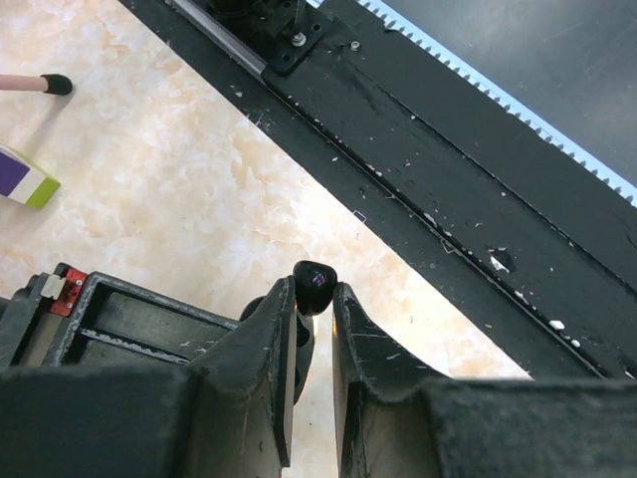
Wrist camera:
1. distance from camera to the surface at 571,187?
~0.347 metres
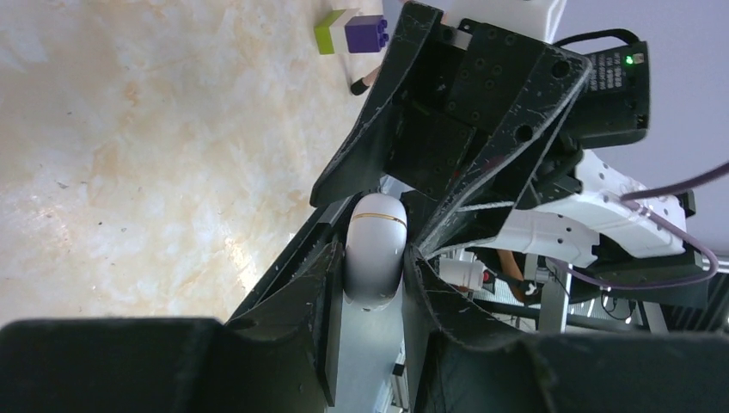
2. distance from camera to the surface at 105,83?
~0.224 metres
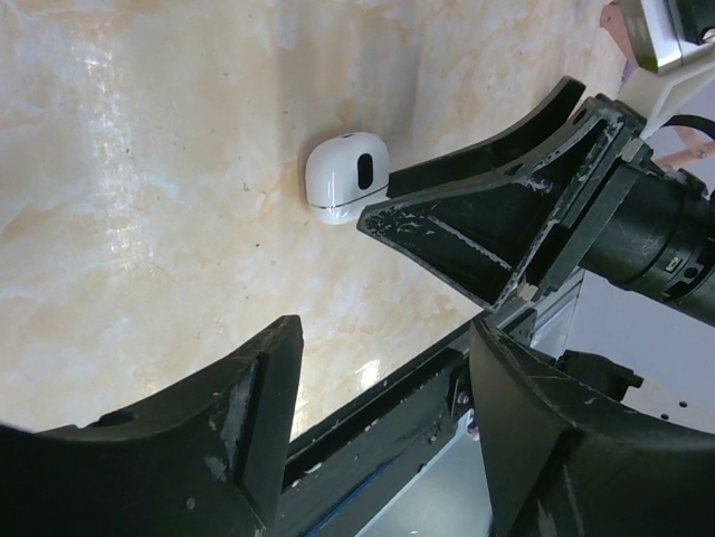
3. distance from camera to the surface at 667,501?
~0.048 metres
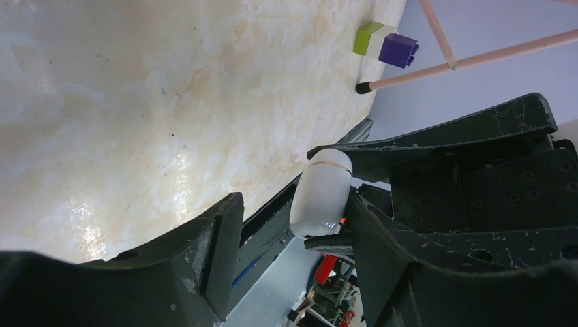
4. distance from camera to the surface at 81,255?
~0.166 metres
